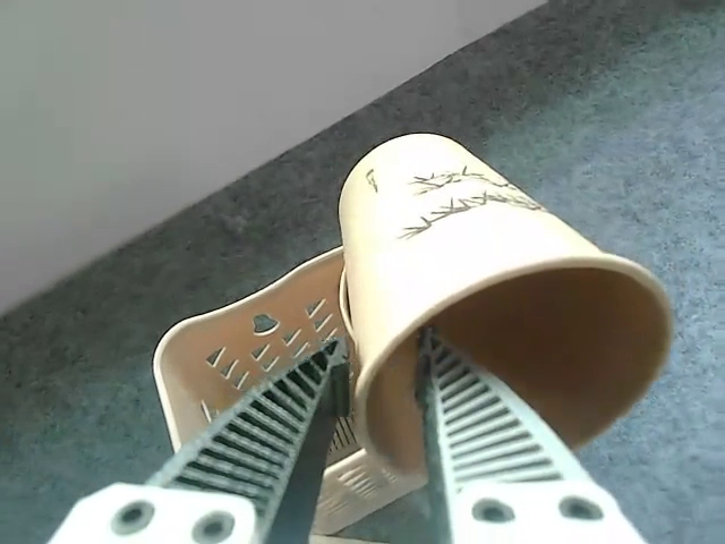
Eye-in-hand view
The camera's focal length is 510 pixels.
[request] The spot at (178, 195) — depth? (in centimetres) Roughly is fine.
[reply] The camera sees the spot at (178, 195) at a depth of 42 centimetres.
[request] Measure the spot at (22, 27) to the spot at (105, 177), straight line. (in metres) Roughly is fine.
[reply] As the crow flies, the spot at (22, 27) to the spot at (105, 177) is 0.12 metres.
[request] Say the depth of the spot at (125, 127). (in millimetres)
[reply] In this image, the depth of the spot at (125, 127) is roughly 360 millimetres.
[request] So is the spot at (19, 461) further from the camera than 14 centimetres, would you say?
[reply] yes
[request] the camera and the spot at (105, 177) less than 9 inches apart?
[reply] no
